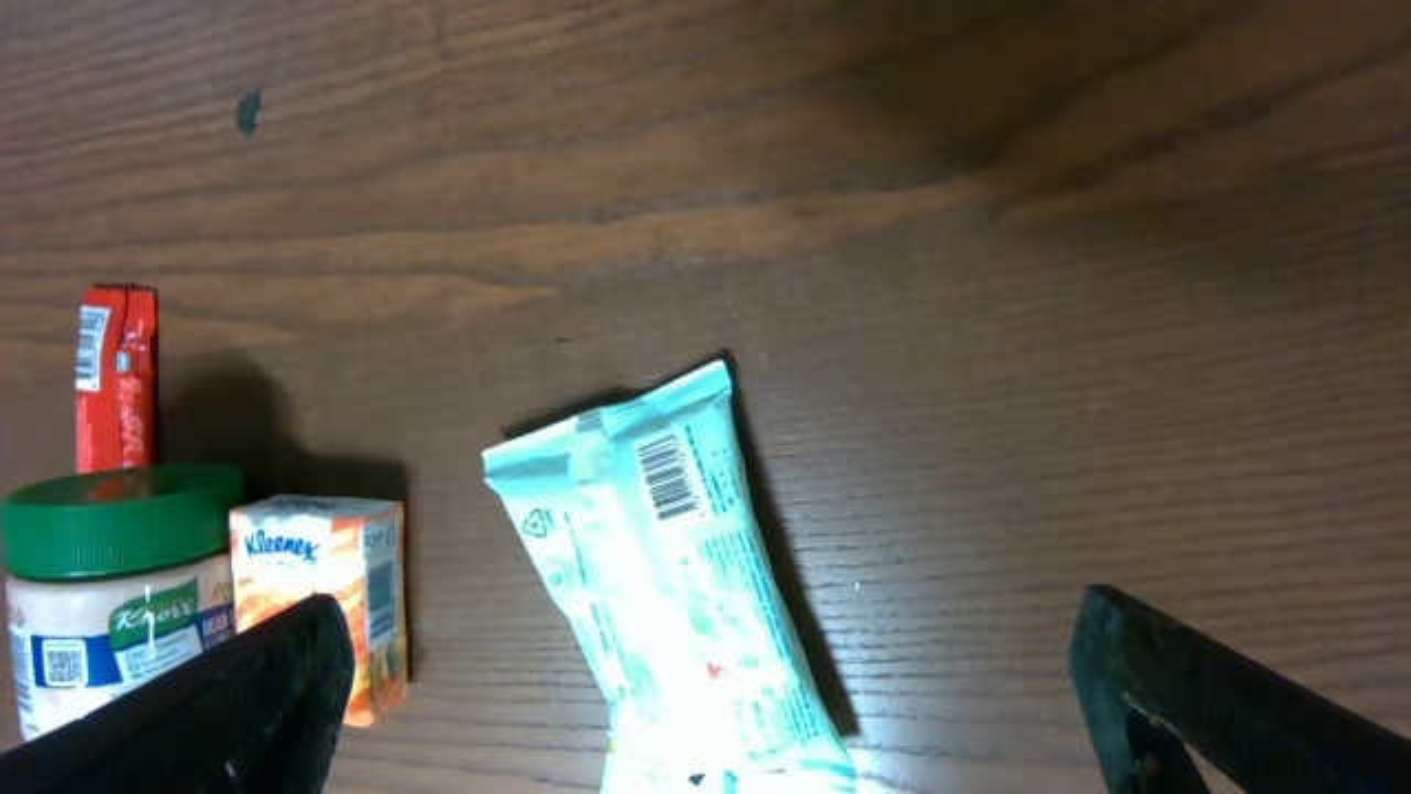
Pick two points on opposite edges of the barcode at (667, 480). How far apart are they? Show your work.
True size ≈ 2.4 cm
Edge pixels: (656, 439), (678, 515)
Size in pixels = √((678 - 656)² + (515 - 439)²) = 79 px
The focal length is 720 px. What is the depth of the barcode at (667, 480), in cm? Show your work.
Depth = focal length · true size / size in pixels = 720 · 2.4 / 79 = 21.9 cm
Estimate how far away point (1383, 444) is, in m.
0.184
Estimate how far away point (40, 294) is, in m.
0.288
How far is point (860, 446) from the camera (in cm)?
21.6
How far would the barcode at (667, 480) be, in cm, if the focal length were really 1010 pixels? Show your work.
Depth = focal length · true size / size in pixels = 1010 · 2.4 / 79 = 30.7 cm
